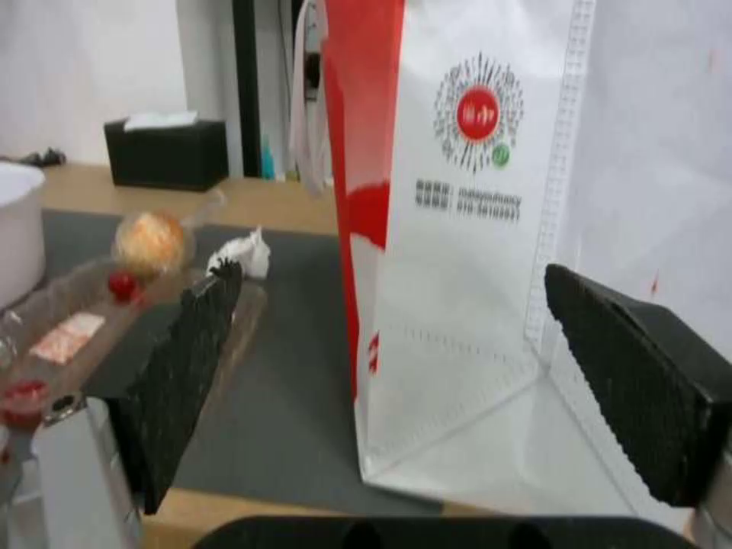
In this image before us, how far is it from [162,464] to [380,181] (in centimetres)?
17.2

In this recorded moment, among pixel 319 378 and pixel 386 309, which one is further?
pixel 319 378

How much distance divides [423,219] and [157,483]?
6.66 inches

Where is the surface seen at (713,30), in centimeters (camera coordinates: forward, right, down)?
(16.2, 15.1, -8.0)

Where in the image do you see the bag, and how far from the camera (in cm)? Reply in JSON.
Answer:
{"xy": [473, 229], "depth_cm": 21.0}

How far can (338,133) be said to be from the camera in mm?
262

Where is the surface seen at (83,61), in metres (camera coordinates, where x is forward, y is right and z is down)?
(0.808, -0.623, -0.351)

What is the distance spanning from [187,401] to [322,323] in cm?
33.1

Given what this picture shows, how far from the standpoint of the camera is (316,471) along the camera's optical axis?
27.8cm

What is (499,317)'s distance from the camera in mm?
214

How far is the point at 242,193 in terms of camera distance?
0.754 m

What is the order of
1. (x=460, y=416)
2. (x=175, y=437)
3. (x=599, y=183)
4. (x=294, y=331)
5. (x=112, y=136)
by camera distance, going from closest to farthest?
(x=175, y=437) < (x=599, y=183) < (x=460, y=416) < (x=294, y=331) < (x=112, y=136)

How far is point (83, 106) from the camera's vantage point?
84.1 cm

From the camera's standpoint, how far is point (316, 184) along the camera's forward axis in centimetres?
34.8

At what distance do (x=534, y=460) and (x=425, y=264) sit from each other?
0.363 ft

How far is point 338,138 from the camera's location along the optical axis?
26.6cm

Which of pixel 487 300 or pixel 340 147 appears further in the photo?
pixel 340 147

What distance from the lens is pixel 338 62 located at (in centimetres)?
25.1
